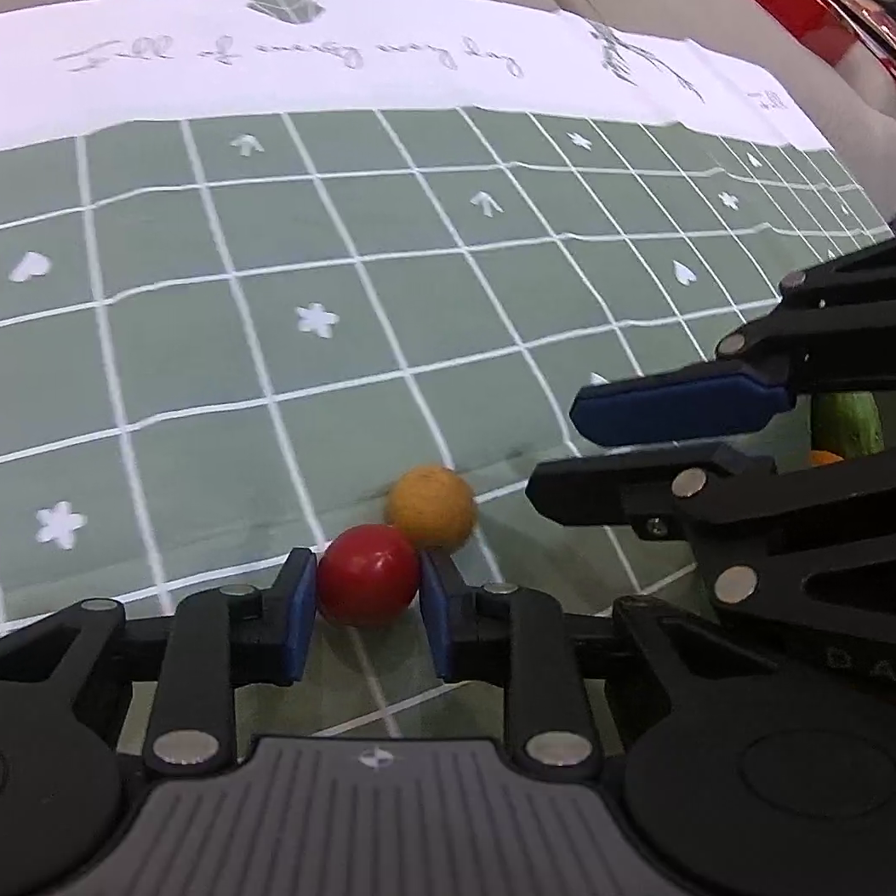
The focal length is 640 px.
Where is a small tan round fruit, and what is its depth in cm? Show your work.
Location: (430, 505)
Edges: (401, 477), (466, 539)
Span in pixels = sqrt((466 - 401)^2 + (539 - 477)^2) = 90 px
True span: about 2.5 cm
Depth = focal length * true span / span in pixels = 640 * 2.5 / 90 = 17.8 cm
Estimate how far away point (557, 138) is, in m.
0.316
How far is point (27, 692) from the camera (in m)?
0.064
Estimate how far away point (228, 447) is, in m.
0.184
